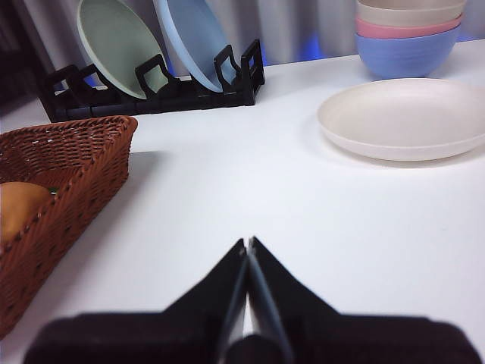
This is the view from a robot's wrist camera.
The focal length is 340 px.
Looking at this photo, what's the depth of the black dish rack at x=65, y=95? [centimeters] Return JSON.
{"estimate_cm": 65.7}
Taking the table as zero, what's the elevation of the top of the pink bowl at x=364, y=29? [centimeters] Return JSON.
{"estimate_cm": 9.2}
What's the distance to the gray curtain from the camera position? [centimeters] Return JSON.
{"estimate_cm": 72.0}
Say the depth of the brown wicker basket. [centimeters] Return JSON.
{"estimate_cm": 43.4}
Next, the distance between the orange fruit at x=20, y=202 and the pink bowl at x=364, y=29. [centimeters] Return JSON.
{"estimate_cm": 47.9}
